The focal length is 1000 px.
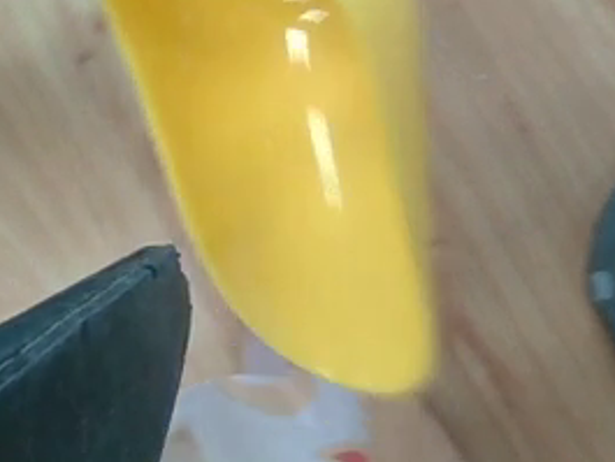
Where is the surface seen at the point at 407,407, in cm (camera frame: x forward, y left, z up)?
(41.2, -4.2, -7.1)

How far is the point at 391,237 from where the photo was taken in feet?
0.663

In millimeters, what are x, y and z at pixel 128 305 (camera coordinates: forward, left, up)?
(130, 21, -9)

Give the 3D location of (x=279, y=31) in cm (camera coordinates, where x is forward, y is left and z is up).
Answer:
(19.6, 0.5, 3.9)

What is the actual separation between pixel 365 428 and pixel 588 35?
0.285 metres

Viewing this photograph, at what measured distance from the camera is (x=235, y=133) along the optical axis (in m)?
0.210

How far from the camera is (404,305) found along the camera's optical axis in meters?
0.207

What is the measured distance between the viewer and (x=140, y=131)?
0.523 m

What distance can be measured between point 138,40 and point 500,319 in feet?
1.064

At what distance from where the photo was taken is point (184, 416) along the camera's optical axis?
0.921 ft

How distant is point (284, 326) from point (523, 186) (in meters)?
0.309

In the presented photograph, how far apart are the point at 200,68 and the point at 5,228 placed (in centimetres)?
33.3

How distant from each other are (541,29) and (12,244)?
293 millimetres

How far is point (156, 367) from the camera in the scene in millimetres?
140

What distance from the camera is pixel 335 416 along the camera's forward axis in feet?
1.114

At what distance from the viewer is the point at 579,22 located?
0.531m

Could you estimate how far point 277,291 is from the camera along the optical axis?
0.221 m
